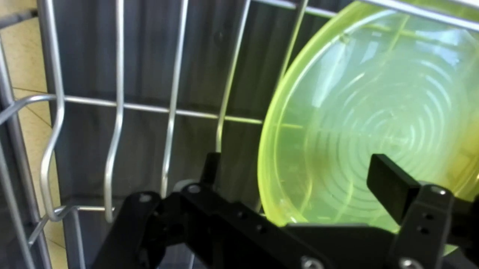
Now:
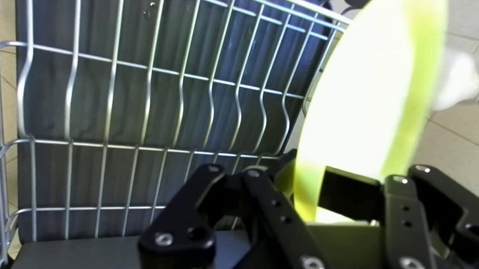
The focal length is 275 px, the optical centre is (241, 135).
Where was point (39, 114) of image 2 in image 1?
[81, 179]
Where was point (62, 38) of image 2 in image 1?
[102, 84]
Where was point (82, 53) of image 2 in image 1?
[129, 103]
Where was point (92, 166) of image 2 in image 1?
hidden
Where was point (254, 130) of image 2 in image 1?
hidden
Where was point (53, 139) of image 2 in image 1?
[100, 206]
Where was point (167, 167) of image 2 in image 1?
hidden
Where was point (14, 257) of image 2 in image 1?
out of view
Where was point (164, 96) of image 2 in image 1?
[239, 150]
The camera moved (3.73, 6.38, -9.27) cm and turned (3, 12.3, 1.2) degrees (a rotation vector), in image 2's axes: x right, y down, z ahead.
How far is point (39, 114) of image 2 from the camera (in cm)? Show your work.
Same point in image 1: (81, 179)
Lens distortion: small
Corrected for the turn = (81, 179) rotated by (-3, -12.3, -1.2) degrees = (-12, 208)
Disparity in y = 208 - 114 = 94 px
Pixels from centre = 208 - 135 = 73 px
Depth = (focal length · move down - pixels from centre · move ahead) / disparity = (275 · 6.38 - 73 · (-9.27)) / 94 = (1754.5 - (-676.71)) / 94 = 2431.21 / 94 = 25.9 cm
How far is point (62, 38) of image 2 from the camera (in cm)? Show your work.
Same point in image 1: (102, 84)
Lens distortion: small
Corrected for the turn = (102, 84) rotated by (-3, -12.3, -1.2) degrees = (18, 96)
Disparity in y = 96 - 38 = 58 px
Pixels from centre = 96 - 135 = -39 px
Depth = (focal length · move down - pixels from centre · move ahead) / disparity = (275 · 6.38 - (-39) · (-9.27)) / 58 = (1754.5 - 361.53) / 58 = 1392.97 / 58 = 24.0 cm
